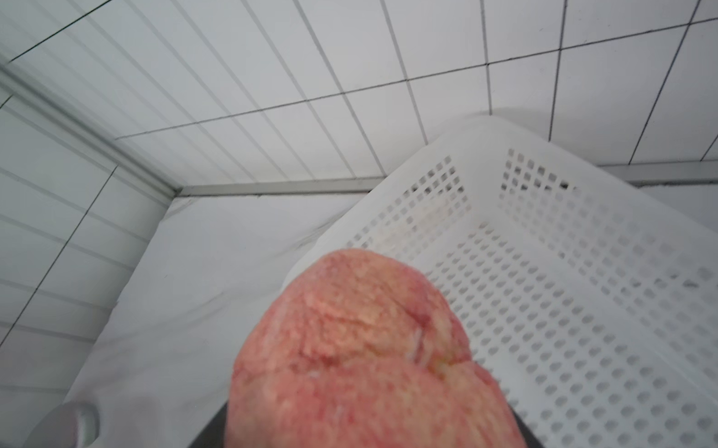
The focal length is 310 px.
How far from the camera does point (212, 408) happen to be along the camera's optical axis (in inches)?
15.21

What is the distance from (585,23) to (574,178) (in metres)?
0.109

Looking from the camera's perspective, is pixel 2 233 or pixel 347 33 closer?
pixel 347 33

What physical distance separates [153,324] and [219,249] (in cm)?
14.7

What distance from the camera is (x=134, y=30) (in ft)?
1.150

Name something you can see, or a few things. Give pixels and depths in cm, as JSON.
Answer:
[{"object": "white perforated plastic basket", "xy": [603, 323], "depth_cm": 26.6}]

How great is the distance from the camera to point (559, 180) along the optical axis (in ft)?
0.807

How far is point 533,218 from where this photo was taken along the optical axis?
0.992 ft

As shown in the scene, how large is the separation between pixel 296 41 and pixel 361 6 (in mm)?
82

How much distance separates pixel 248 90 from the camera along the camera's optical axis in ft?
1.263

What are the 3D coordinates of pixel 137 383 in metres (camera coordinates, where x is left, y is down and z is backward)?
(0.322, 0.216, -0.457)

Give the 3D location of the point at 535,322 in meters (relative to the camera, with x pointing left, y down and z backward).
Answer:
(-0.168, 0.087, -0.288)

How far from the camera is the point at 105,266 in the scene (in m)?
0.605

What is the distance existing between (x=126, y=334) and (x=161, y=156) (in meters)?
0.297

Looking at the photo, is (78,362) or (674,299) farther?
(78,362)

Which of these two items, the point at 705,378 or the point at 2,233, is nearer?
the point at 705,378

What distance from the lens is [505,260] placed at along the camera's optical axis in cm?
32.6

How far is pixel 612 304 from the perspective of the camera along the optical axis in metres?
0.265
